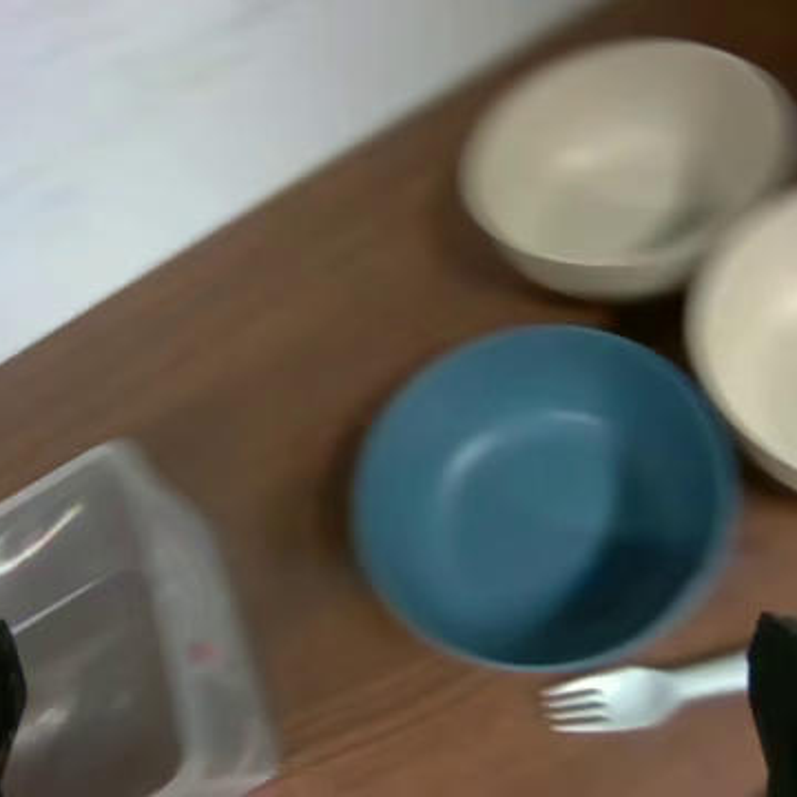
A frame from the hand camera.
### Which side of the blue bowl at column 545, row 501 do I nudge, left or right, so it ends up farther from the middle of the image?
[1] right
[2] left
[2]

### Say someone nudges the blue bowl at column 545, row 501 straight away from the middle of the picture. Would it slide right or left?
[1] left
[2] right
[2]

